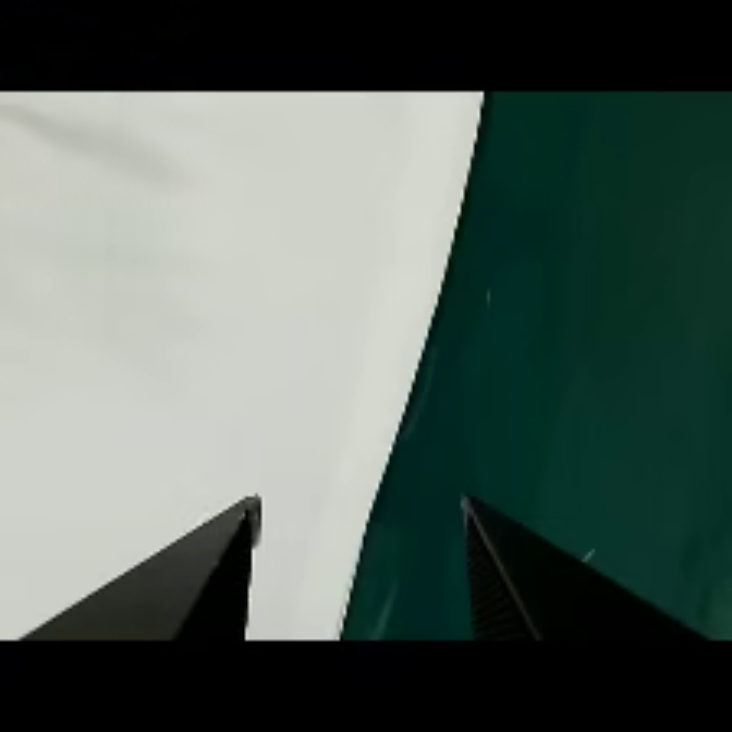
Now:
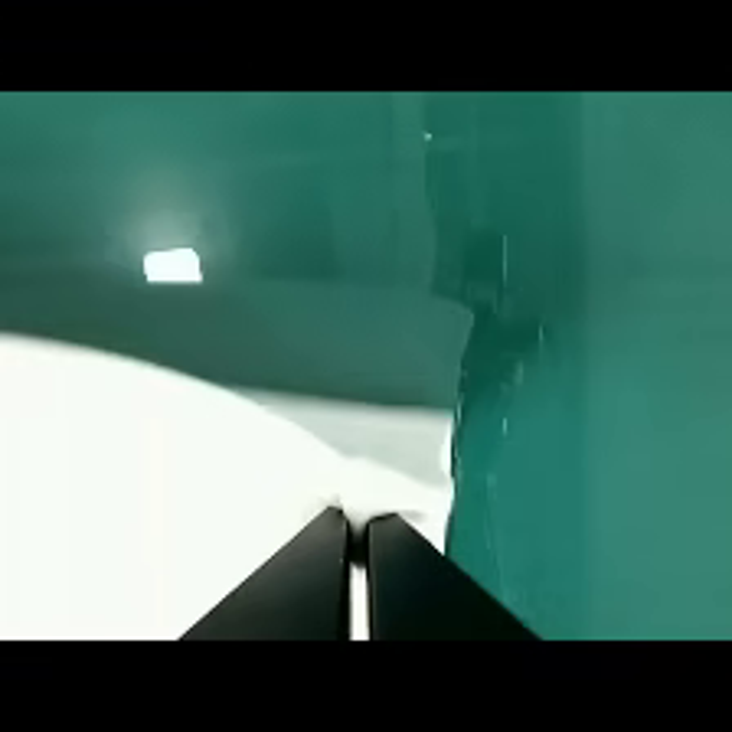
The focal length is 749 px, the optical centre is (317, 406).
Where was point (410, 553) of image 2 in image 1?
on the gripper
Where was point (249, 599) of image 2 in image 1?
on the gripper
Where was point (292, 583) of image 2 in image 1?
on the gripper
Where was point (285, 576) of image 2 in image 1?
on the gripper
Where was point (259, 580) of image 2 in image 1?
on the gripper
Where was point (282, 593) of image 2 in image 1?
on the gripper
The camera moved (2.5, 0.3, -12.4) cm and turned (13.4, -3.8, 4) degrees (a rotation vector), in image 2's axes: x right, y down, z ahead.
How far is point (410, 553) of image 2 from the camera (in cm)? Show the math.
Same point in image 1: it moves with the camera, so can't triangulate
Estimated depth: about 13.6 cm
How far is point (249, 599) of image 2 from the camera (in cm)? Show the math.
Same point in image 1: it moves with the camera, so can't triangulate
Estimated depth: about 11.5 cm
